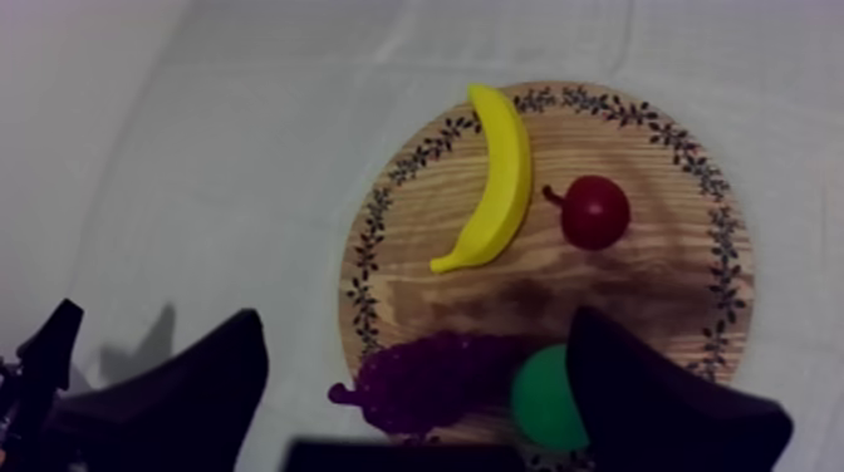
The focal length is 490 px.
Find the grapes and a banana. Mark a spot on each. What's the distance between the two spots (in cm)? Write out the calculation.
Grapes: pixel (433, 378), depth ≈ 31.5 cm
Banana: pixel (492, 177), depth ≈ 33.7 cm
Difference across the image ≈ 14.1 cm
Depth difference = 33.7 − 31.5 = 2.2 cm
Straight-line distance = √(difference across the image² + depth difference²) = √(14.1² + 2.2²) = 14.3 cm
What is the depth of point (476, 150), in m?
0.380
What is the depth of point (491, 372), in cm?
31.9
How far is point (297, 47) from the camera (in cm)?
51.7
